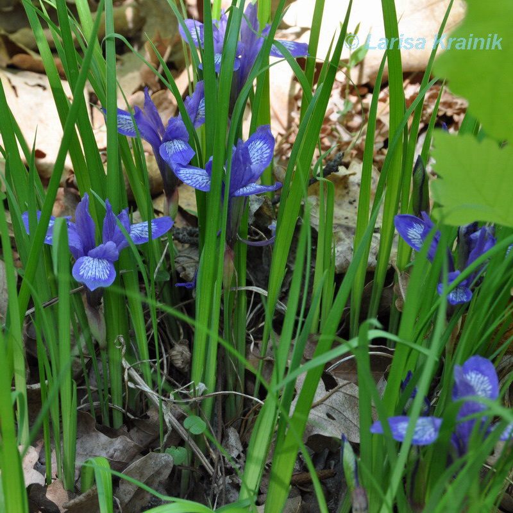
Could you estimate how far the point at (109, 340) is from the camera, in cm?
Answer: about 27.4 cm
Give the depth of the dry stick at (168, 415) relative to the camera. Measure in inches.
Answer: about 10.6 in
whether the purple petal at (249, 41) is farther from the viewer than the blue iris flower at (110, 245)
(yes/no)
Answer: yes
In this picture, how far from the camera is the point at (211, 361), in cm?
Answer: about 26.7 cm
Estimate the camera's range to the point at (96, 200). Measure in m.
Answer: about 0.265 m
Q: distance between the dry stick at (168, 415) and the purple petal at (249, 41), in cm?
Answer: about 13.3 cm
